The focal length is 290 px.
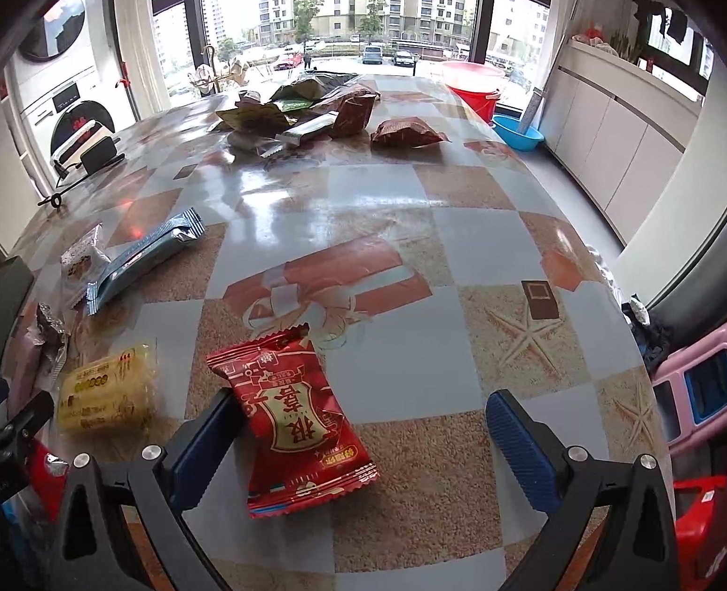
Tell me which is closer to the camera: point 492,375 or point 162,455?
point 162,455

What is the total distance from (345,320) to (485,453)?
8.5cm

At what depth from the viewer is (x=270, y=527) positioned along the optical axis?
7.9 centimetres

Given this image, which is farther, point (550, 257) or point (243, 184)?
point (243, 184)

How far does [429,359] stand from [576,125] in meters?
1.776

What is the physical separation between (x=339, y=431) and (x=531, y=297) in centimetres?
12.0

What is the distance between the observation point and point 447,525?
0.079m

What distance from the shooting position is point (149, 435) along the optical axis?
0.309ft

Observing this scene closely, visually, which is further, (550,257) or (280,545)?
(550,257)

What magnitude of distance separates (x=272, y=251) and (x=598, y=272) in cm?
21.4

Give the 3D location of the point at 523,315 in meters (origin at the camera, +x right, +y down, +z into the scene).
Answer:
(0.082, 0.010, 0.133)

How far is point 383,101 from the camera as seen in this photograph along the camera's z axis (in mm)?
321

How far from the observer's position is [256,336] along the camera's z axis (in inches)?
4.98

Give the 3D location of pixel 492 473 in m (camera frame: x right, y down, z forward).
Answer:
(0.051, 0.069, 0.091)

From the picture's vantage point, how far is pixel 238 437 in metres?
0.099

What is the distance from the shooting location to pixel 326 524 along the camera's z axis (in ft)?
0.265

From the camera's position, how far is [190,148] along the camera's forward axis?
0.258 metres

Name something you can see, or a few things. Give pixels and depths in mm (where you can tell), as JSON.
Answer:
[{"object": "red snack packet", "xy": [295, 424], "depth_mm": 89}, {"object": "blue packet", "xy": [145, 259], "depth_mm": 139}, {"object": "yellow pack", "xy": [107, 391]}]
